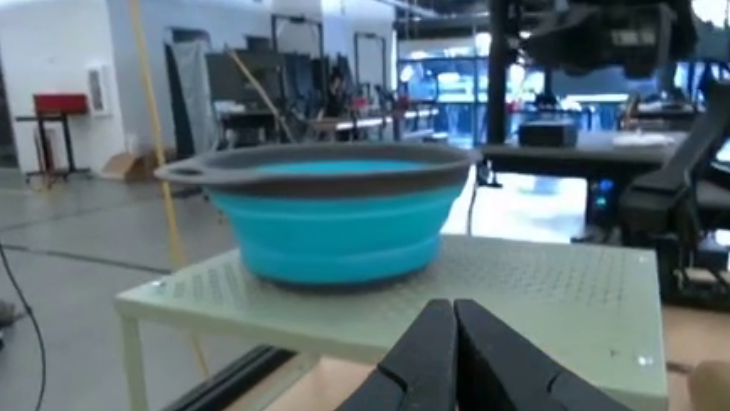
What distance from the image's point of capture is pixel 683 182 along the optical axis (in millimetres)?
681

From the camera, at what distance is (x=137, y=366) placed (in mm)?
365

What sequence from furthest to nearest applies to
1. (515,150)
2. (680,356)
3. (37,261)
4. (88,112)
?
(88,112) → (37,261) → (515,150) → (680,356)

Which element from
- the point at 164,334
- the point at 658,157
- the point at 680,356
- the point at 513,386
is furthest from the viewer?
the point at 164,334

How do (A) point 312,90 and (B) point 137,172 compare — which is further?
(B) point 137,172

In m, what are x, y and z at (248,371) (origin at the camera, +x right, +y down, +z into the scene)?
(-0.111, 0.160, 0.526)

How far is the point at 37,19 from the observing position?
19.709ft

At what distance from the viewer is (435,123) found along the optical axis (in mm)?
5255

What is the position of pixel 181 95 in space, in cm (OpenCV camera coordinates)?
(-181.5, -109.2, 556.4)

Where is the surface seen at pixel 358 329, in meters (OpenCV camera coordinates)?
(-0.003, 0.065, 0.284)

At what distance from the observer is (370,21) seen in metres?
5.453

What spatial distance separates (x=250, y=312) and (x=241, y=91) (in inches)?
186.03

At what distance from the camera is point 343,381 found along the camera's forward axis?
1.721 feet

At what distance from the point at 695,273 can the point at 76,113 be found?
6.696m

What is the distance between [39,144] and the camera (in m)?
6.282

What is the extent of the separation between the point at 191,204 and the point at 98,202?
965 mm

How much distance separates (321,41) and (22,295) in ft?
11.115

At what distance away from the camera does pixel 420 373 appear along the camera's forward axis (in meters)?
0.072

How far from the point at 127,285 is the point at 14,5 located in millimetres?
4329

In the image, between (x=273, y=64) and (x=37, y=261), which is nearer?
(x=37, y=261)

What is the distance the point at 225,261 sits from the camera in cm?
41.3

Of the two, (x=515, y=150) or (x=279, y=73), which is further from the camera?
(x=279, y=73)

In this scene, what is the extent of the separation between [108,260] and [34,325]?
3.588 feet
